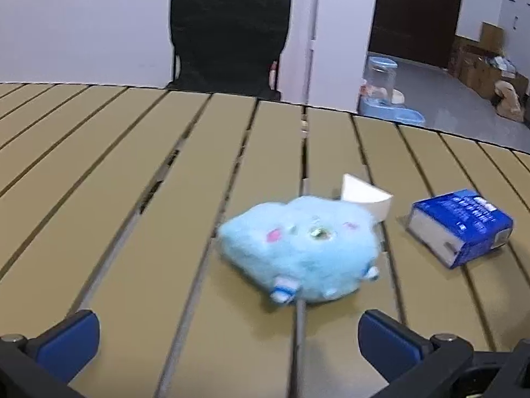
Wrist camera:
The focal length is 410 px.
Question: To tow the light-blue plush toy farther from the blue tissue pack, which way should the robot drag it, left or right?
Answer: left

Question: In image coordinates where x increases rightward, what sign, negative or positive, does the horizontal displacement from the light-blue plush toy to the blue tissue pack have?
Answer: positive

